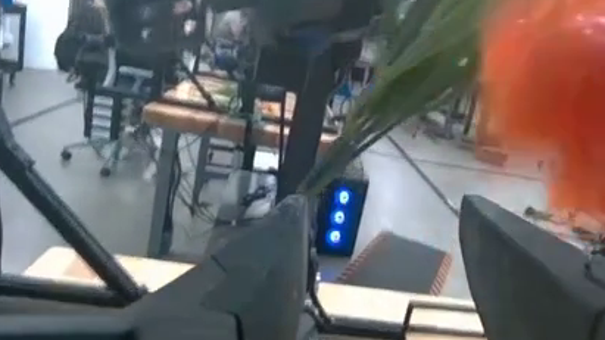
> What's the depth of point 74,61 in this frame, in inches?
69 in
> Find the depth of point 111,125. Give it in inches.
74 in
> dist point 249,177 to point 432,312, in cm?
258 cm
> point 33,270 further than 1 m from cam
Nope
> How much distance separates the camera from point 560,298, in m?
0.07 m
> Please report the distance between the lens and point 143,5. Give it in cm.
19 cm
